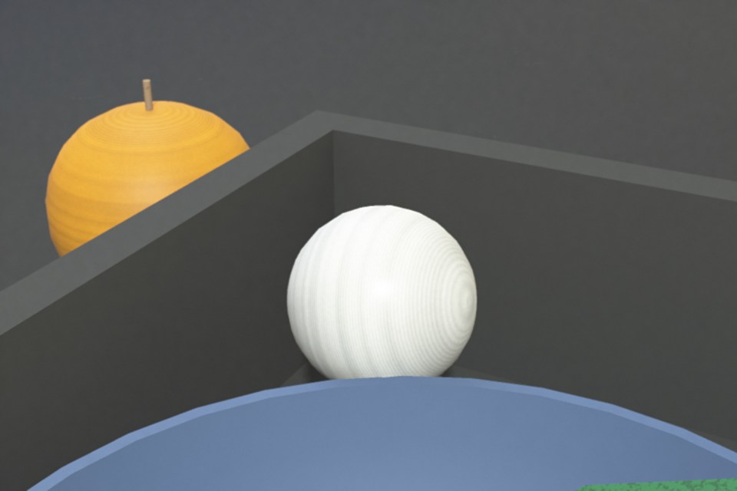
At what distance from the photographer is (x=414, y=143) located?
0.31 m

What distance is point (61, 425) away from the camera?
0.24 metres

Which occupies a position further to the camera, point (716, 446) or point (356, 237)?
point (356, 237)

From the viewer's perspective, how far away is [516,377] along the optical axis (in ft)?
1.07

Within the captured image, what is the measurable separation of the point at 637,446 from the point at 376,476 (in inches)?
2.15

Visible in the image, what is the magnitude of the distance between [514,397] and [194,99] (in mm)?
405

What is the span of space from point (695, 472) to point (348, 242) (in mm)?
83

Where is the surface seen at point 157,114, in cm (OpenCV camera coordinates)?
(-7.0, -4.3, 35.2)

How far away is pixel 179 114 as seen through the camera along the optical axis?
355mm

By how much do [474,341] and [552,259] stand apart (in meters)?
0.04

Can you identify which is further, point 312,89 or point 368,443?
point 312,89

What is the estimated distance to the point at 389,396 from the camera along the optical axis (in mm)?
224

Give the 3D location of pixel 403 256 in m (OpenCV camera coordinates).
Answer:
(0.007, 0.002, 0.222)

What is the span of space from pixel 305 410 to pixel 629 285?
11.7 cm

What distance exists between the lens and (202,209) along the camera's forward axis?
270 millimetres

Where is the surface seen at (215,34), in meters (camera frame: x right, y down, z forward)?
(-0.103, -0.141, 0.712)

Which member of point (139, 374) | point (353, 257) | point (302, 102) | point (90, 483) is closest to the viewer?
point (90, 483)

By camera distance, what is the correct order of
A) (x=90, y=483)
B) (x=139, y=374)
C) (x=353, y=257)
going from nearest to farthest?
(x=90, y=483), (x=353, y=257), (x=139, y=374)

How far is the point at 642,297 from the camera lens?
0.30m

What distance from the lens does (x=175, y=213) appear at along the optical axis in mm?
267

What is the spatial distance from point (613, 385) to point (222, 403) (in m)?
0.14

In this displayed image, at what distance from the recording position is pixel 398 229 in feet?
0.74
